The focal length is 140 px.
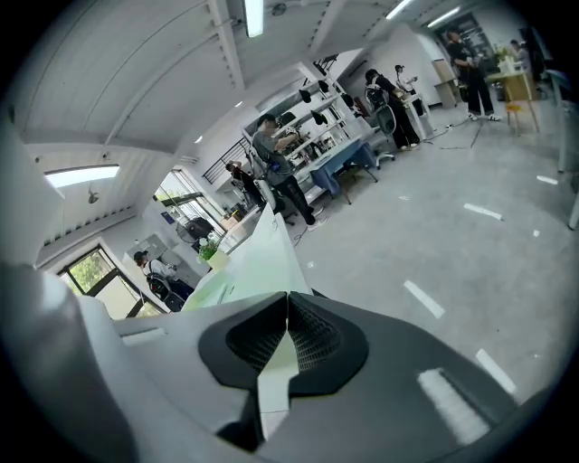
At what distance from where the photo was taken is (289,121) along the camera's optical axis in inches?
80.26

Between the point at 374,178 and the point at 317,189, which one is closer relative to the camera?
the point at 374,178

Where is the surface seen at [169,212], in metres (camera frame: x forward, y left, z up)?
(3.505, 3.837, 0.447)

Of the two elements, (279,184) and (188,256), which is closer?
(279,184)

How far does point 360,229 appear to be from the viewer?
4.297 ft

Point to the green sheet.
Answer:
[272,250]

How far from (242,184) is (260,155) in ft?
6.983

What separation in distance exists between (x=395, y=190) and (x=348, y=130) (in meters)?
1.738

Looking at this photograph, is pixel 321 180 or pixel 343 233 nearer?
pixel 343 233

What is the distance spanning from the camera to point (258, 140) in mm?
1370

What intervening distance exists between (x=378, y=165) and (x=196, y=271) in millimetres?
4312

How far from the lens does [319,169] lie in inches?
61.52

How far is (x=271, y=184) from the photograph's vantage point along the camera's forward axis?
160.7 cm

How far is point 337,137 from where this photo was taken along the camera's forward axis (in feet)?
13.877

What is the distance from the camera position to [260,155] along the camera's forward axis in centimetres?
143.8

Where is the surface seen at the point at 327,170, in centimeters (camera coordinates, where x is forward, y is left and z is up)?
(151.0, -43.2, 66.6)

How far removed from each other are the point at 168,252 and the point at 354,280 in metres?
3.462

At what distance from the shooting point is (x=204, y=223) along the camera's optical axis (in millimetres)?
4243
